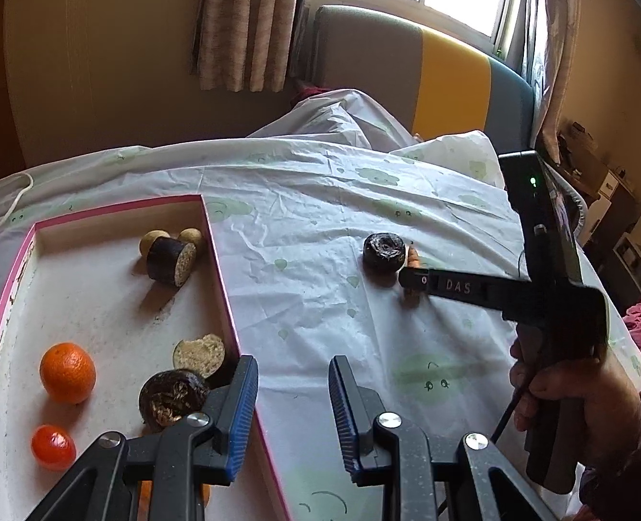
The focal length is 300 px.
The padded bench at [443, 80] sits 37 inches from the camera.
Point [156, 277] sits 8 inches from the camera.
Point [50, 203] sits 10 inches from the camera.
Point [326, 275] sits 10 inches from the camera.
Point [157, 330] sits 7 inches from the camera.
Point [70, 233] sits 8 inches from the camera.
